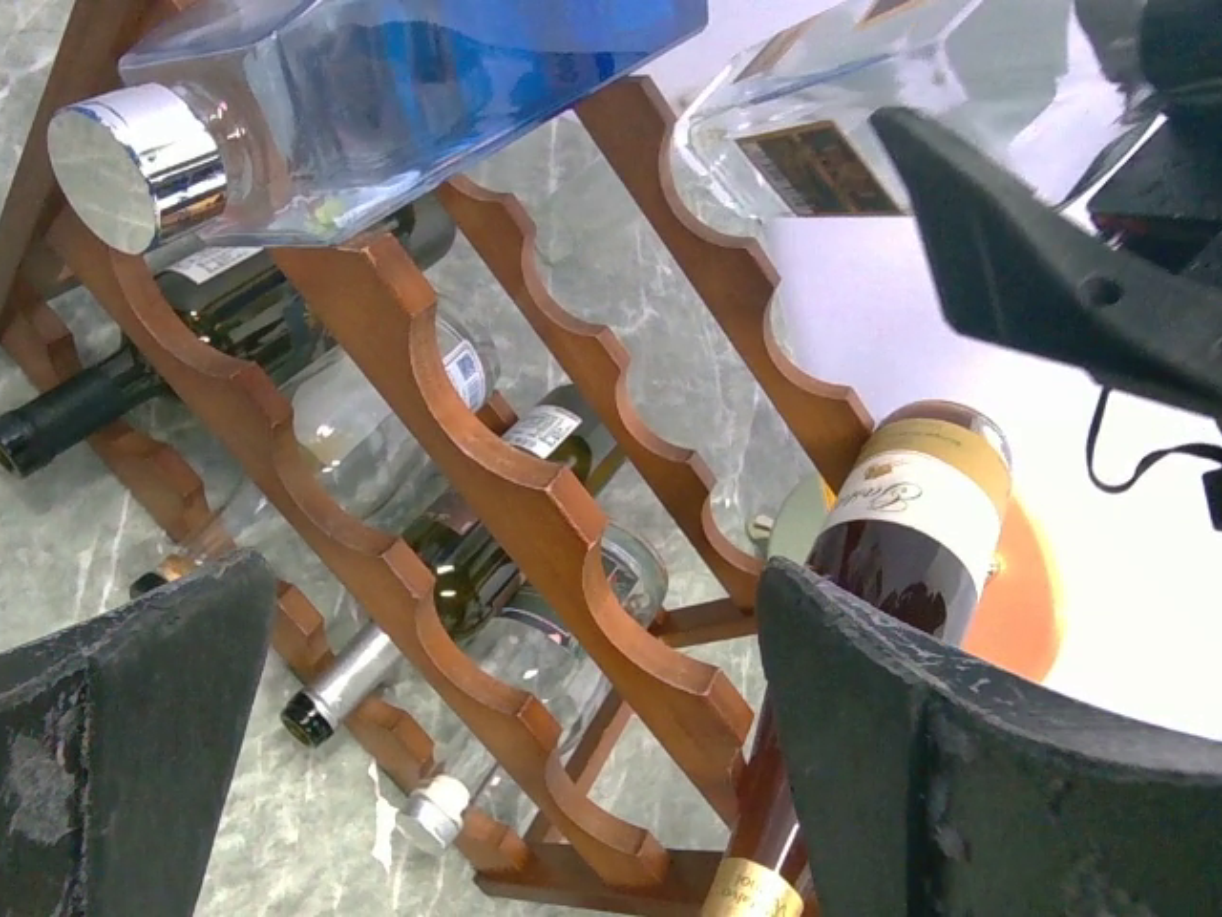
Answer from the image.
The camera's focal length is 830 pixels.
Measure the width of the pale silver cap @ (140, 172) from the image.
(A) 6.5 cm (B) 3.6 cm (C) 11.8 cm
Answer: (B)
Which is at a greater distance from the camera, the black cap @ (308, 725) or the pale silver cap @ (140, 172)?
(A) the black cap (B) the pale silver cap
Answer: (A)
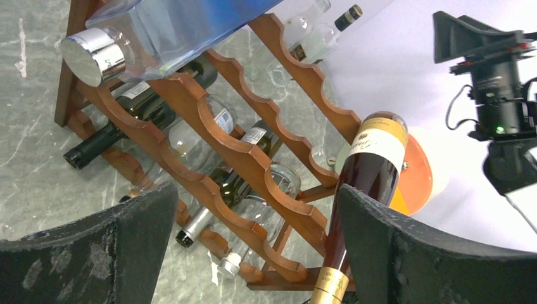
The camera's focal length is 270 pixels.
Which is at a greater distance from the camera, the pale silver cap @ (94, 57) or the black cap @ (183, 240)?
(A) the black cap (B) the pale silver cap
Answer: (A)
